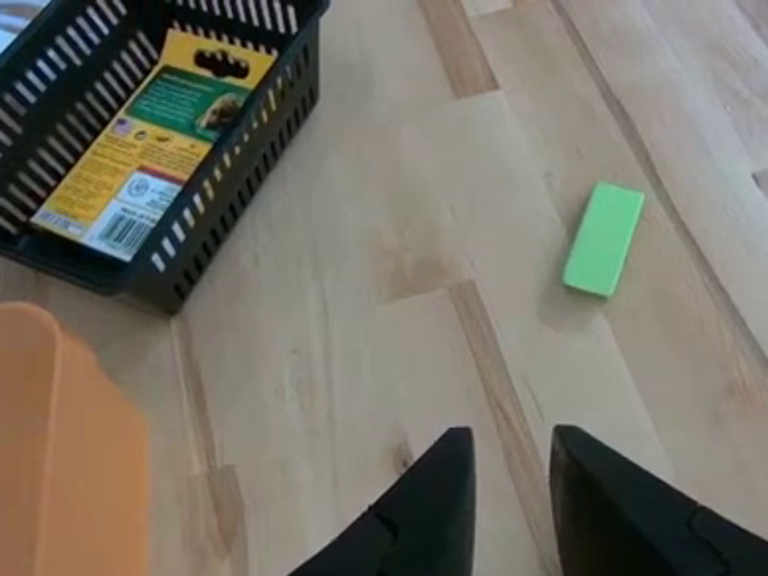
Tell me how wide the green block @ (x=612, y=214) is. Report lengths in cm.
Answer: Looks like 2.1 cm.
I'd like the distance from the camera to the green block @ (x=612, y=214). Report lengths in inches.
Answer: 10.6 in from the camera.
